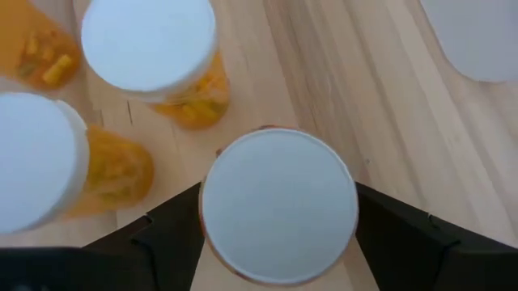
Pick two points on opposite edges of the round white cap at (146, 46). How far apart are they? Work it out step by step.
True size ≈ 4.4 cm
Endpoints: (82, 46), (215, 46)
Size in pixels = 215 − 82 = 133 px
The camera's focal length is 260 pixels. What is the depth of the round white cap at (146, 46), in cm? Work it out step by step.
Distance from the camera = focal length × true size ÷ size in pixels = 260 × 4.4 ÷ 133 = 8.6 cm
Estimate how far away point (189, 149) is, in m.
0.147
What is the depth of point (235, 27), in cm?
15.8
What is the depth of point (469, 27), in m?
0.152
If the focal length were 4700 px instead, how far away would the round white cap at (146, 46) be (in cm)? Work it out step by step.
Distance from the camera = focal length × true size ÷ size in pixels = 4700 × 4.4 ÷ 133 = 155.5 cm
